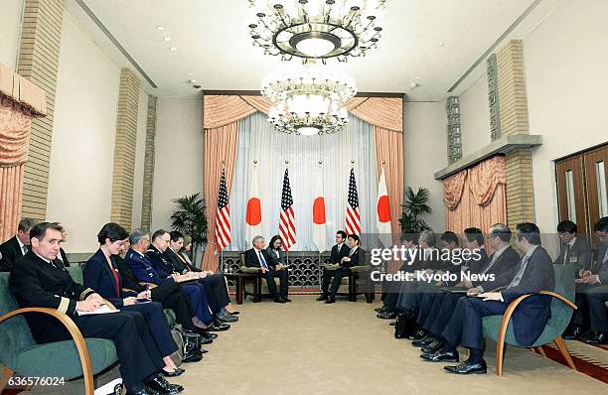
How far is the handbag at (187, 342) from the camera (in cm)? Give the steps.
Opposite edges: (177, 327), (185, 362)
True size ≈ 36.9 cm
Size in the image = √((185 − 177)² + (362 − 327)²) = 36 px
Focal length ≈ 440 px
Depth = focal length × true size / size in the image = 440 × 36.9 / 36 = 451.0 cm
